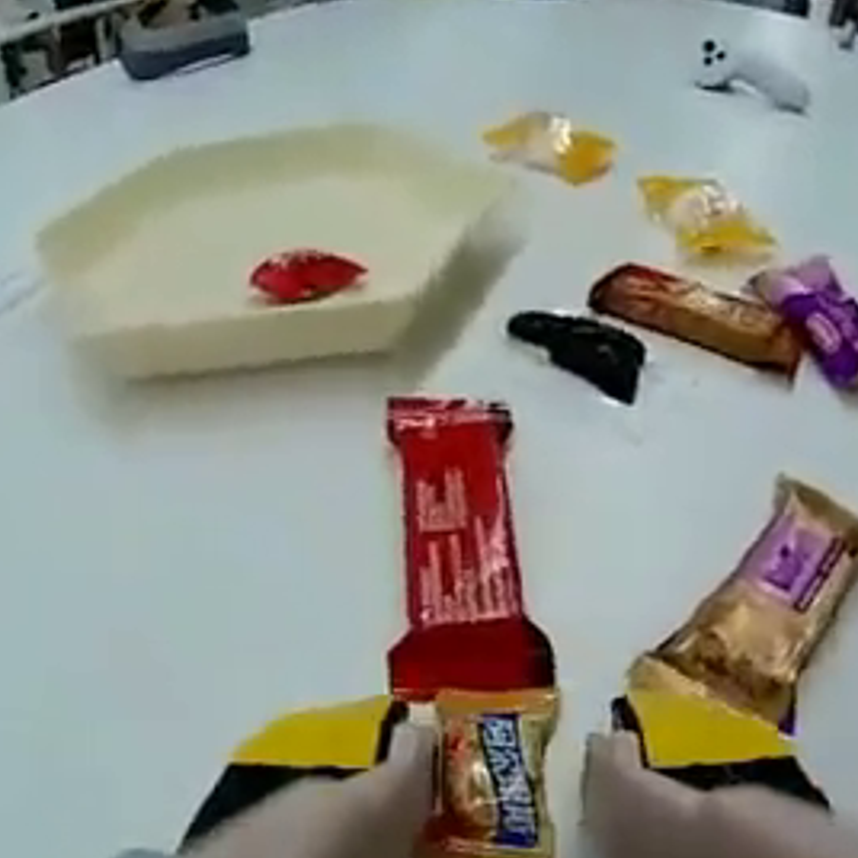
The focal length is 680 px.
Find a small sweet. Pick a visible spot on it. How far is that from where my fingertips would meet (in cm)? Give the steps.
Where the fingertips would meet: pixel (483, 645), depth ≈ 12.4 cm
Small sweet: pixel (737, 328), depth ≈ 24.3 cm
Forward = object depth - fingertip depth = 24.3 - 12.4 = 11.9 cm
Right of the fingertips ≈ 9.3 cm
Down from the fingertips ≈ -7.2 cm
Straight-line distance = √(forward² + right² + down²) = √(11.9² + 9.3² + (-7.2)²) = 16.7 cm
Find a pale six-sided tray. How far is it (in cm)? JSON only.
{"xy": [155, 257], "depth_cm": 30.9}
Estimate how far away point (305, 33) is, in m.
0.883
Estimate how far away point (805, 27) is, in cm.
109.8
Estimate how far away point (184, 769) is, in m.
0.128
